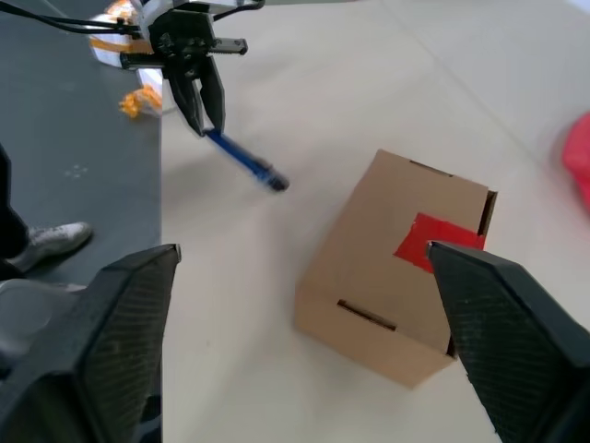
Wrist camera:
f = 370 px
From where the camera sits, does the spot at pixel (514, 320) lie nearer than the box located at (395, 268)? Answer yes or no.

Yes

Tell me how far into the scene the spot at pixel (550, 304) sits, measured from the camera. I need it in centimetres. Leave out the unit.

7

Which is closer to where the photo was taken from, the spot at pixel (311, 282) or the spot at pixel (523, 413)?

spot at pixel (523, 413)

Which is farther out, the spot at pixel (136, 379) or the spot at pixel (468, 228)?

spot at pixel (468, 228)

